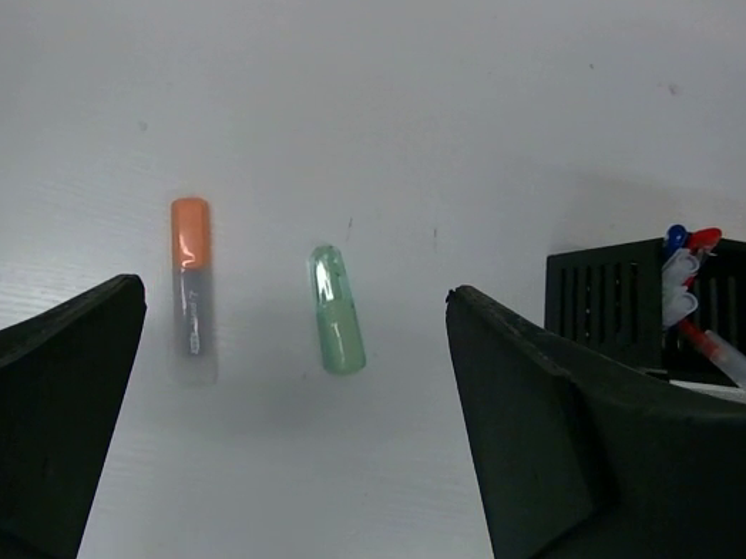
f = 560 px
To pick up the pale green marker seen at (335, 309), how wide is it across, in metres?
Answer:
Maybe 0.026 m.
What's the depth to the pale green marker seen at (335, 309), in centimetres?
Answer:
I'd estimate 36.7 cm.
